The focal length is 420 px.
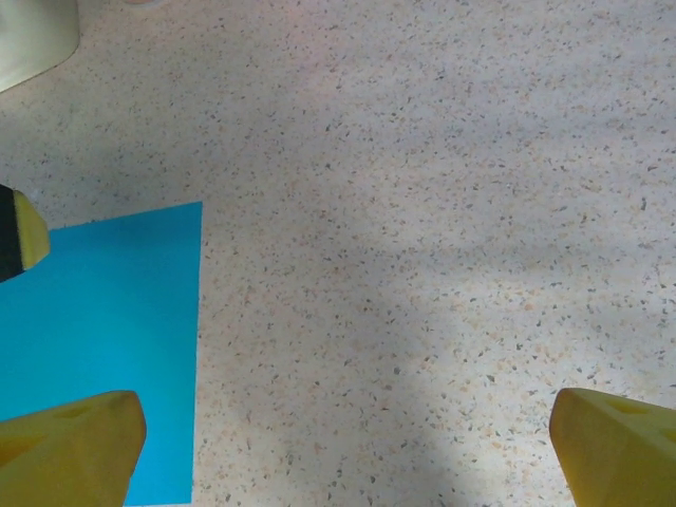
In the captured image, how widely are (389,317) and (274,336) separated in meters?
0.072

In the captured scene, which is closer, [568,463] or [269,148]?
[568,463]

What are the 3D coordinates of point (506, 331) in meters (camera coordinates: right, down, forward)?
(0.092, 0.040, 0.227)

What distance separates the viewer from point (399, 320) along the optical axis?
0.793 ft

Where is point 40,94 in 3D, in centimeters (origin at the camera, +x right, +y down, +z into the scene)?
(-28.2, -15.4, 38.6)

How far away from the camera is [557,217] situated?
24.1 centimetres

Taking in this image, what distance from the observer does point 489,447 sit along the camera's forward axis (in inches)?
8.28

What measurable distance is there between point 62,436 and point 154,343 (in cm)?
21.6

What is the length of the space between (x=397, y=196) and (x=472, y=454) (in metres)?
0.155

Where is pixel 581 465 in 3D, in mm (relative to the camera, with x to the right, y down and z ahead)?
(49, 42, 83)

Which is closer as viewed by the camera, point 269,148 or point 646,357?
point 646,357

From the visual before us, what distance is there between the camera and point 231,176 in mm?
304

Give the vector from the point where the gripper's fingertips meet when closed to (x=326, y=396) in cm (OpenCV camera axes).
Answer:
(-0.9, 4.5, 14.4)

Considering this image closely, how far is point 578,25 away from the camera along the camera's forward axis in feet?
0.919

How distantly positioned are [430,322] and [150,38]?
0.358 m

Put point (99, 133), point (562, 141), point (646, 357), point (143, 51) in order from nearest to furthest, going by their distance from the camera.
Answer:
1. point (646, 357)
2. point (562, 141)
3. point (99, 133)
4. point (143, 51)

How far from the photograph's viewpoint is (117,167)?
0.333 meters

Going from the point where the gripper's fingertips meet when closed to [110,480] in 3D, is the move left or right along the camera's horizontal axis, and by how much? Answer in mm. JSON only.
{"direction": "left", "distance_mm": 48}

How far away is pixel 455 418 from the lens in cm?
21.8

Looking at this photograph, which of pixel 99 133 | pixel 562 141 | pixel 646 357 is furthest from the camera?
pixel 99 133

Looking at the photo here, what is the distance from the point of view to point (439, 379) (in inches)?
8.91

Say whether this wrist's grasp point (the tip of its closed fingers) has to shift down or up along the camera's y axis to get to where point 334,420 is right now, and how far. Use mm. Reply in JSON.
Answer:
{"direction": "down", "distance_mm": 57}

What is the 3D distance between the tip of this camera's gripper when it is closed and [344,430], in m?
0.149

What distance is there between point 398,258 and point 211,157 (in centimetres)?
16.5

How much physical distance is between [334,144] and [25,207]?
0.185 metres

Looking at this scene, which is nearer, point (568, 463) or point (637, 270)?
point (568, 463)

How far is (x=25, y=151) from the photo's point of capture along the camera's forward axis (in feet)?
1.196
